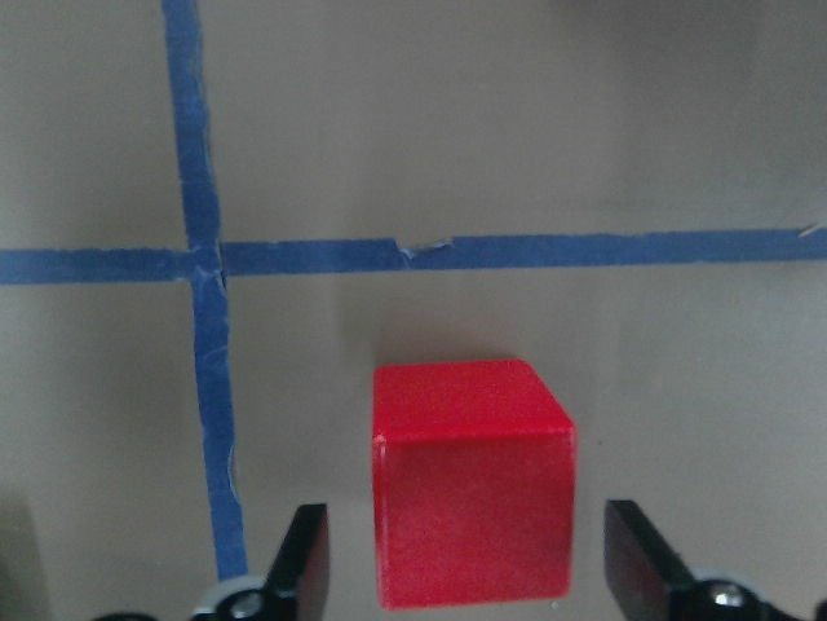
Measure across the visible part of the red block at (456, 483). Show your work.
Real span ≈ 4.8 cm
Edge pixels: (374, 488), (574, 478)
Apparent span = √((574 - 374)² + (488 - 478)²) = 200 px
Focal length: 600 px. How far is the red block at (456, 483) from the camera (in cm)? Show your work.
Distance from the camera = focal length × real span / apparent span = 600 × 4.8 / 200 = 14.4 cm
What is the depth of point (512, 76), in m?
0.165
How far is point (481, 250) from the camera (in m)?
0.177
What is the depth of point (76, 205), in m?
0.165
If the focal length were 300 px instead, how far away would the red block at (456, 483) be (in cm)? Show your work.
Distance from the camera = focal length × real span / apparent span = 300 × 4.8 / 200 = 7.2 cm
